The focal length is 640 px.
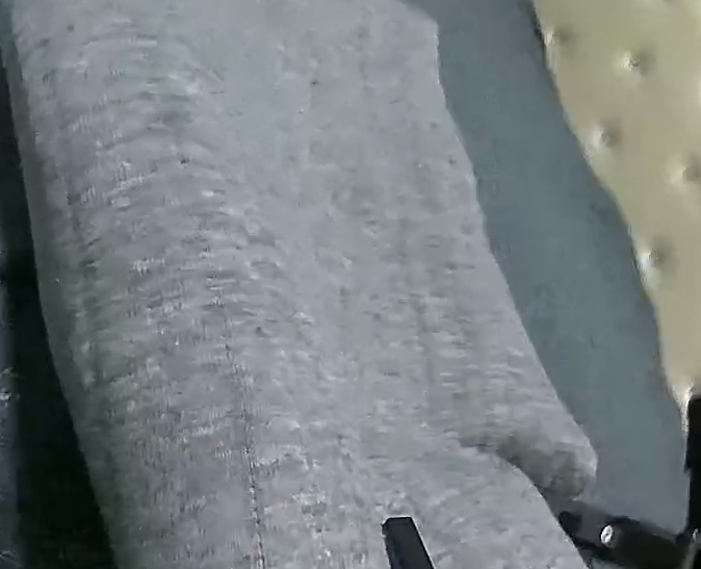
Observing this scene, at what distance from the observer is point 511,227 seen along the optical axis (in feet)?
1.616

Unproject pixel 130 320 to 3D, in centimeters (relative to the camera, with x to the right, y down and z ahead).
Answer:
(-3.5, 0.5, 10.2)

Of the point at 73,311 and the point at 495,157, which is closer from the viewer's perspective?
the point at 73,311

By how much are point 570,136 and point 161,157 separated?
2.790 feet

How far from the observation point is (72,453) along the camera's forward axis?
5.14 inches

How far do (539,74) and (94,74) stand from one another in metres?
0.854

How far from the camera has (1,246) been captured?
0.128 m

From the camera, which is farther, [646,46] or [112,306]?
[646,46]

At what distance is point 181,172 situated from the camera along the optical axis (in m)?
0.118

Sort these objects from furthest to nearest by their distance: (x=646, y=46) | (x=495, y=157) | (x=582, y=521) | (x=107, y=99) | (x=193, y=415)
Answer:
(x=646, y=46) → (x=495, y=157) → (x=582, y=521) → (x=107, y=99) → (x=193, y=415)

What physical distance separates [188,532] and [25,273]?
0.258 feet

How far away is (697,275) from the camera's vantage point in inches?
31.82

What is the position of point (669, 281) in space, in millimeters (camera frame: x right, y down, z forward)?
(436, -16, 830)

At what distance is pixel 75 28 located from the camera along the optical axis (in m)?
0.124

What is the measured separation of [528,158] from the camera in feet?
2.104

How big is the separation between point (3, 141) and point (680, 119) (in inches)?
35.57

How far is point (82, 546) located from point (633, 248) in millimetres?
868

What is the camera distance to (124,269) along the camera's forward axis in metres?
0.106

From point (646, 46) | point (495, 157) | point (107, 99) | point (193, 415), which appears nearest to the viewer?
point (193, 415)

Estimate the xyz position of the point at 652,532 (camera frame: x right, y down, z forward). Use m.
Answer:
(0.121, 0.092, 0.227)

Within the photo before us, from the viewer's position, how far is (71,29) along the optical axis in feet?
0.404

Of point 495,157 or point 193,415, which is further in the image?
point 495,157

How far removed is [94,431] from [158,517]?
0.019 meters
